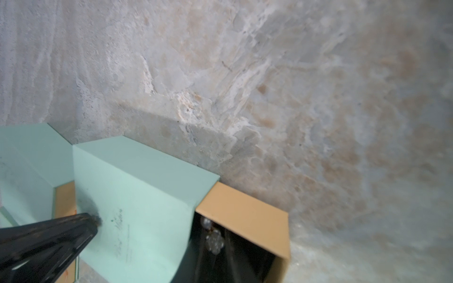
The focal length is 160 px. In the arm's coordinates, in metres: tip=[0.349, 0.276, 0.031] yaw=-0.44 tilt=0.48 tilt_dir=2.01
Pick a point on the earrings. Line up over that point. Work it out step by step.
Earrings: at (214, 240)
Spot straight below the gripper: (217, 232)
Error right in the image ≈ 0.001 m
Error up in the image ≈ 0.000 m
Image right, in the arm's axes = (cos(yaw), sin(yaw)) = (cos(-0.44), sin(-0.44)) = (0.905, -0.426)
Image up, in the arm's axes = (-sin(yaw), cos(yaw)) = (0.426, 0.905)
Move = error right · image right + error up · image up = 0.001 · (0.905, -0.426) + 0.000 · (0.426, 0.905) = (0.001, 0.000) m
Target = tip + move = (0.349, 0.276) + (0.001, 0.000) = (0.350, 0.276) m
Length of the move = √(0.001² + 0.000²) = 0.001 m
Lined up already (within 0.02 m)? 0.001 < 0.02, so yes
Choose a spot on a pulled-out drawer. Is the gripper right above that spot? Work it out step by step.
Pulled-out drawer: at (244, 210)
Spot straight below the gripper: (217, 232)
Error right in the image ≈ 0.017 m
Error up in the image ≈ 0.019 m
Image right, in the arm's axes = (cos(yaw), sin(yaw)) = (cos(-0.44), sin(-0.44)) = (0.905, -0.426)
Image up, in the arm's axes = (-sin(yaw), cos(yaw)) = (0.426, 0.905)
Move = error right · image right + error up · image up = 0.017 · (0.905, -0.426) + 0.019 · (0.426, 0.905) = (0.023, 0.010) m
Target = tip + move = (0.349, 0.276) + (0.023, 0.010) = (0.372, 0.286) m
Length of the move = √(0.023² + 0.010²) = 0.025 m
Lined up (within 0.02 m)? 0.025 ≥ 0.02, so no
